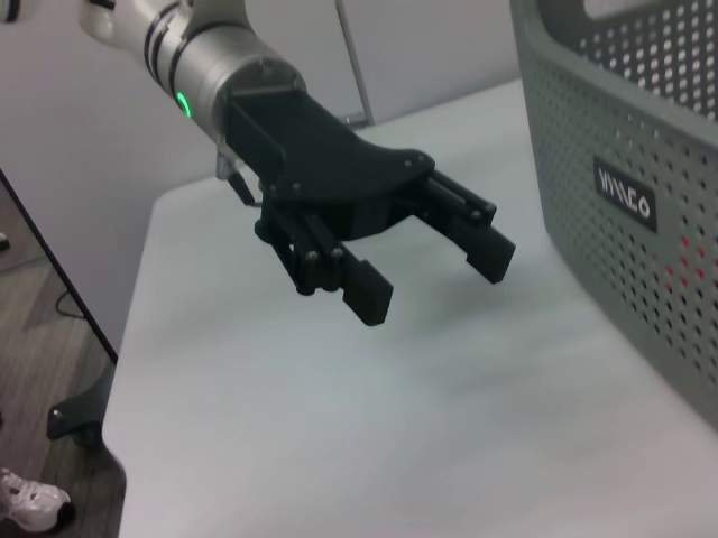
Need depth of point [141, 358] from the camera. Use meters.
0.497 m.

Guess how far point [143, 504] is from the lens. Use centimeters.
37.8 cm.

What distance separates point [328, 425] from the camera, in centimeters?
39.0 cm.

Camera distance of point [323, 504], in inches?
13.6 in.

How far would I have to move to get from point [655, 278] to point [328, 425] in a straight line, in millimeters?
192 mm.

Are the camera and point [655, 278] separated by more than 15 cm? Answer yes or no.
Yes.

